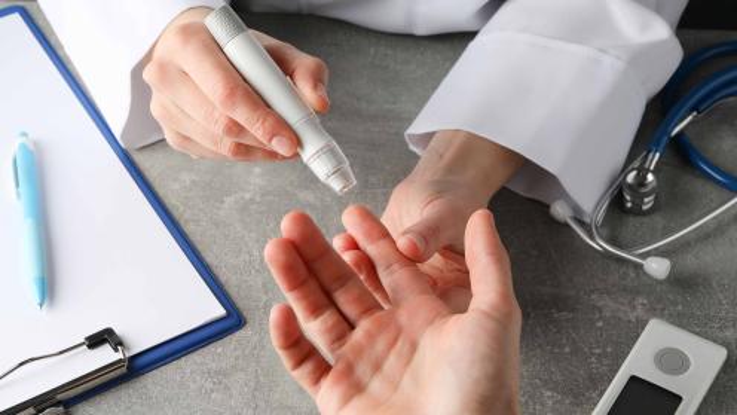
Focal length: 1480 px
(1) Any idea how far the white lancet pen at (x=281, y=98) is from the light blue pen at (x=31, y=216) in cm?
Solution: 22.2 centimetres
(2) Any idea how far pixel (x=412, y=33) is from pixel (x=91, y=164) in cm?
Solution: 26.8 centimetres
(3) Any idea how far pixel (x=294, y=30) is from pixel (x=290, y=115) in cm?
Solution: 28.1 centimetres
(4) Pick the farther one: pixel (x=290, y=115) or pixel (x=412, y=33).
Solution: Pixel (x=412, y=33)
